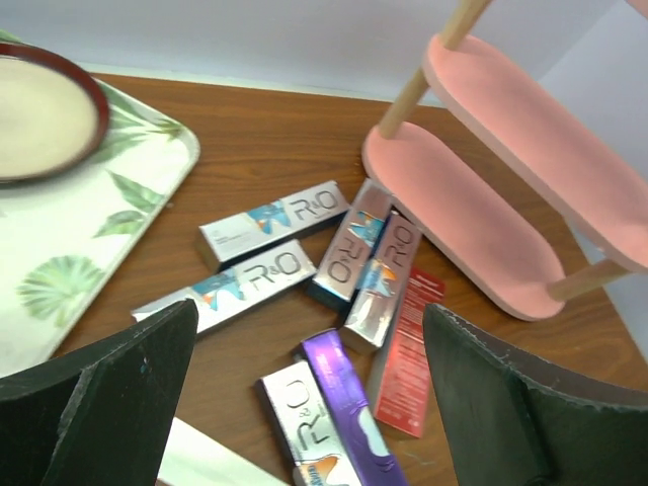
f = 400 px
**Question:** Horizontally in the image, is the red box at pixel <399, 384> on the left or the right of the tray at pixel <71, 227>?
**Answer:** Right

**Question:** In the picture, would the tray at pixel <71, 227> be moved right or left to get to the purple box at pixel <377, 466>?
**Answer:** Right

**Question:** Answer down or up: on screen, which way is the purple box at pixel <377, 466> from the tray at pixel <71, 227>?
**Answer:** Down

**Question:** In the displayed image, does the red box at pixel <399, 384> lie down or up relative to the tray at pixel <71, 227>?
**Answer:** Down

